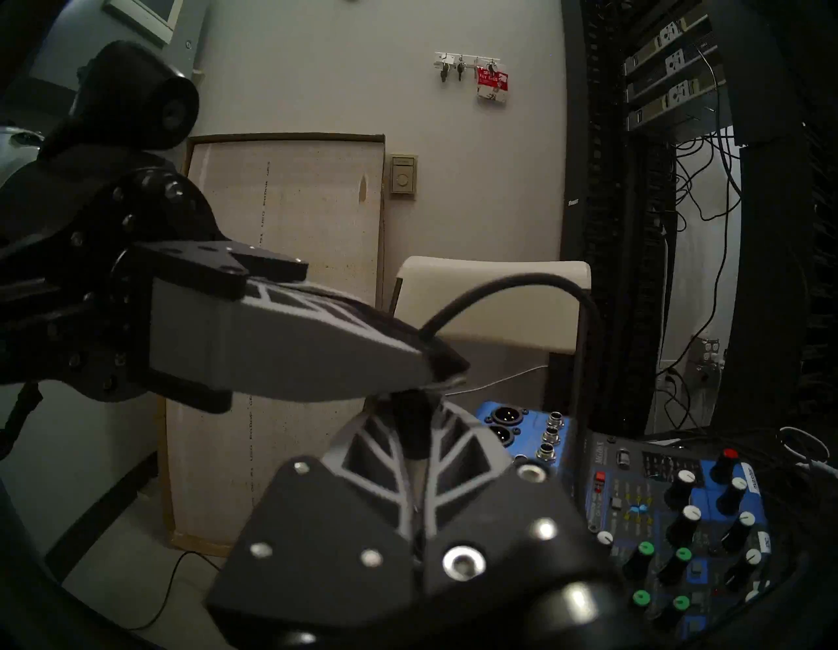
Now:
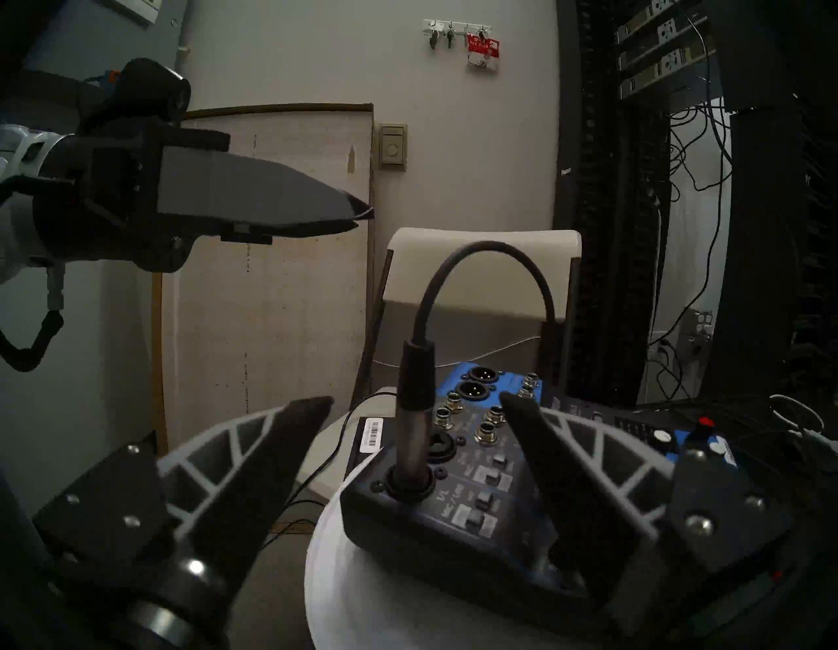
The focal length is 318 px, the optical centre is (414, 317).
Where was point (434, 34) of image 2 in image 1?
[445, 67]
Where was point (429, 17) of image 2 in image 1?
[441, 49]
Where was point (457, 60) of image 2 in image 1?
[467, 93]
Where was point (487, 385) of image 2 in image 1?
[512, 428]
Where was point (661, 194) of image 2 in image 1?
[668, 223]
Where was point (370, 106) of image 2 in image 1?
[381, 137]
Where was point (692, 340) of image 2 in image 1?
[700, 369]
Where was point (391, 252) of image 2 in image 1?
[400, 280]
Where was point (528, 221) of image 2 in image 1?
[534, 252]
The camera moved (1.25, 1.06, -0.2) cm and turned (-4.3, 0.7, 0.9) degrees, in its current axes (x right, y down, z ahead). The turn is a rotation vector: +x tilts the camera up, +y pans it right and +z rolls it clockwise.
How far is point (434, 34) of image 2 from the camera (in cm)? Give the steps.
Match in image 1: (445, 67)
Lens distortion: too large to triangulate
Estimated depth ~ 85.8 cm
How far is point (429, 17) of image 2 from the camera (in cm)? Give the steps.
Match in image 1: (441, 49)
Lens distortion: too large to triangulate
Estimated depth ~ 86.0 cm
